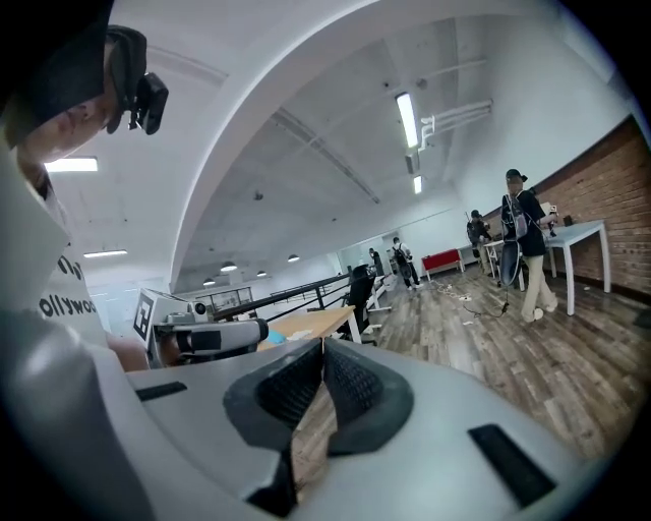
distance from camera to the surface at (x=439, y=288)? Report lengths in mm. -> 3270 millimeters from the camera.
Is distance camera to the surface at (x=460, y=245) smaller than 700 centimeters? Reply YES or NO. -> YES
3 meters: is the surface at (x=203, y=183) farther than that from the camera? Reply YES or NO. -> NO
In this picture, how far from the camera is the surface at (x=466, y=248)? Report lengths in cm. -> Roughly 405.7 centimeters.
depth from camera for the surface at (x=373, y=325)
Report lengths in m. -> Roughly 2.454 meters from the viewpoint.
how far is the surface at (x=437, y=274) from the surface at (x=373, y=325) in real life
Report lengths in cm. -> ~401.7 centimeters
